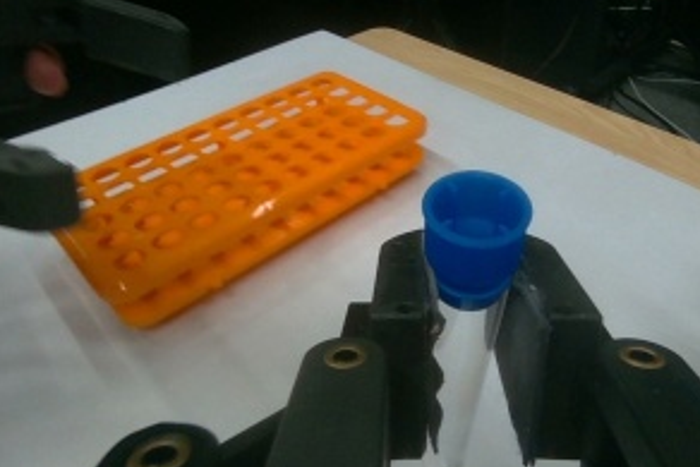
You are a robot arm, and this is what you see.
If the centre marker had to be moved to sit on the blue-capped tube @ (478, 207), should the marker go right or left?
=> right
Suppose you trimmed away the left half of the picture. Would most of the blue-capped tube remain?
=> yes
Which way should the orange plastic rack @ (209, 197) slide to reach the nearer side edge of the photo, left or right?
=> left
